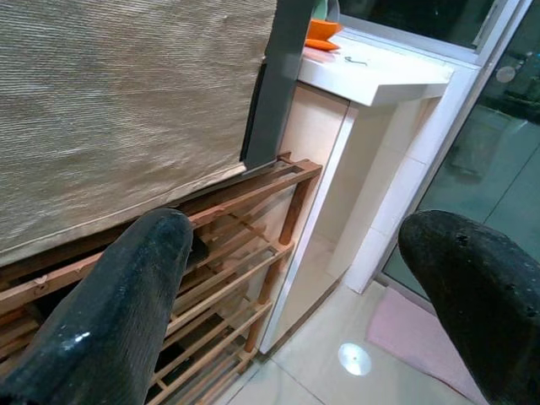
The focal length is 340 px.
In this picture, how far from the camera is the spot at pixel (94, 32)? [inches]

The depth is 8.7in.

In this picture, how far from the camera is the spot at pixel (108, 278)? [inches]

The depth is 2.5in.

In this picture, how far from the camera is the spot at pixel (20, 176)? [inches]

The depth is 8.9in.

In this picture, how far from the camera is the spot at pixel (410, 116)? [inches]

The depth is 33.3in.

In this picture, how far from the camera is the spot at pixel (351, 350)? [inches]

The depth is 39.3in.

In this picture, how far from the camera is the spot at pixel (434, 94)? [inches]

The depth is 33.7in.

